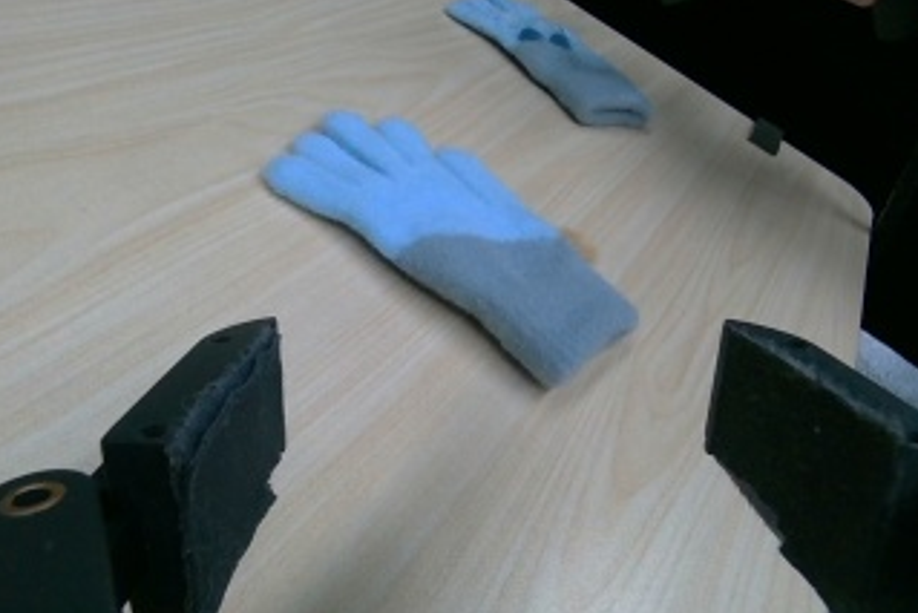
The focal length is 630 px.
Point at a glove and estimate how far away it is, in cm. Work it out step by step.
Location: (418, 197)
Edge pixels: (314, 131), (608, 343)
Span in pixels = √((608 - 314)² + (343 - 131)²) = 362 px
True span ≈ 13.1 cm
Distance from the camera = focal length × true span / span in pixels = 630 × 13.1 / 362 = 22.8 cm
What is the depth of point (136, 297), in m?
0.165
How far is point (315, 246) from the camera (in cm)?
20.1
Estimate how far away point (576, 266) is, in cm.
22.0
